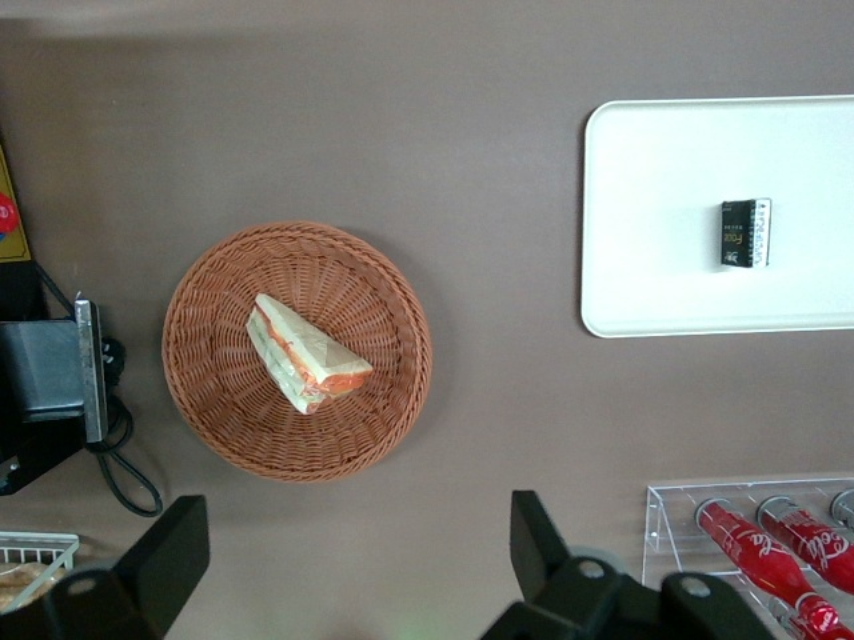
Placing ten identical items end to end, which would make the longer row: ten of the round reddish-brown basket at (214, 414) or the small black packet at (745, 232)?
[A] the round reddish-brown basket [B] the small black packet
[A] the round reddish-brown basket

If a detector's box slid from the sandwich onto the small black packet at (745, 232) by mistake, did it slide left or right?
[A] left [B] right
[B] right

If a camera's view just spans the small black packet at (745, 232), would the round reddish-brown basket at (214, 414) at that same distance fit inside it too?
[A] yes [B] no
[B] no

Someone meant to say 'the right one' of the small black packet at (745, 232) and the sandwich, as the camera sees them, but said 'the left one' by mistake. Which did they intend, the small black packet at (745, 232) or the sandwich?
[A] the sandwich [B] the small black packet
[B] the small black packet

